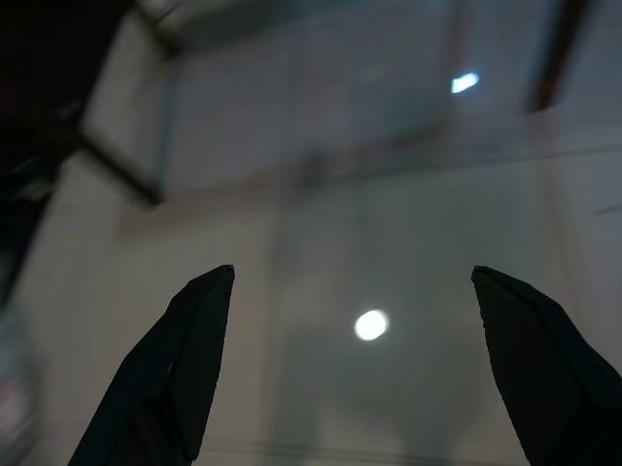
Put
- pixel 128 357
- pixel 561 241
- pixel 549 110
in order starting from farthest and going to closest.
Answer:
pixel 549 110 > pixel 561 241 > pixel 128 357

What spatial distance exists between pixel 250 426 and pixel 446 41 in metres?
0.95

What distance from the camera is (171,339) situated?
77 mm

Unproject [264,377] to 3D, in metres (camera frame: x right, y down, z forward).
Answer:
(-0.087, 0.276, 0.729)

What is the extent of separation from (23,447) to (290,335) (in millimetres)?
606

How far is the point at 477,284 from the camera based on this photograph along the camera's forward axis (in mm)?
114

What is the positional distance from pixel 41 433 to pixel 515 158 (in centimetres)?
113.4

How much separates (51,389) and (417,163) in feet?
3.06

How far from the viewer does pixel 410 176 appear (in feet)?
2.72

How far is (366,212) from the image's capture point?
823 mm

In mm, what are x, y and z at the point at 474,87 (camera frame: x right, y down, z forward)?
(363, -315, 873)

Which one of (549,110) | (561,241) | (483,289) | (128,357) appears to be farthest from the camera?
(549,110)

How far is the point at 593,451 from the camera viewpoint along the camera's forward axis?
0.07m

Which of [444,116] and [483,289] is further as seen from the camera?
[444,116]

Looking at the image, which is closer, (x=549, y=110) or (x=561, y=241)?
(x=561, y=241)

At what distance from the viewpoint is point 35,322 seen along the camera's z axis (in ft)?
3.07

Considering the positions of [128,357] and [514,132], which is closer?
[128,357]

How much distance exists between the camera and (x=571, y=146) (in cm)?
77.3

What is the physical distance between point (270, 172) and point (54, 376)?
2.168ft

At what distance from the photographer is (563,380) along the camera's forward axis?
0.07 m

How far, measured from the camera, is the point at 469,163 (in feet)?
2.66

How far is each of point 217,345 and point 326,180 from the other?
79.4 cm

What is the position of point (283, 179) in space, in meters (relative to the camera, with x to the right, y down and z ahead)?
(-0.066, -0.115, 0.910)
